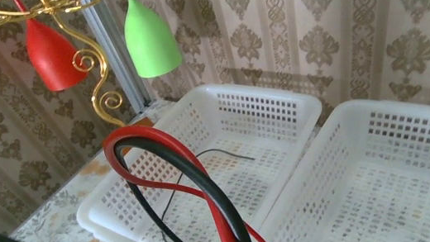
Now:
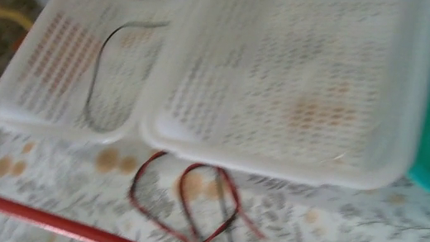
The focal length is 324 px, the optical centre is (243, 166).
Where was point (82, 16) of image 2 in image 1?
[179, 136]
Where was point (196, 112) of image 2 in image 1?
out of view
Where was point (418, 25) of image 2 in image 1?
out of view
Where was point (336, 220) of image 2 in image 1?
out of view
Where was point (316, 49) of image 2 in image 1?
[399, 220]
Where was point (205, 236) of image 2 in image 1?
out of view
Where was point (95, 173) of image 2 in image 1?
out of view
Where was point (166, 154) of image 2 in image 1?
out of view
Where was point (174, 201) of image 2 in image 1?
out of view
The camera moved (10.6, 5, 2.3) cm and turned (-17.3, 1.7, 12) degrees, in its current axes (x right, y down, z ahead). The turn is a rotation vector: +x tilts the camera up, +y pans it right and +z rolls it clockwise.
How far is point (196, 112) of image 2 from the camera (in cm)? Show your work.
In image 1: out of view, so can't triangulate
Depth ≈ 39.3 cm
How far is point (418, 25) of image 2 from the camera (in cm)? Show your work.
In image 1: out of view, so can't triangulate
Depth ≈ 30.1 cm
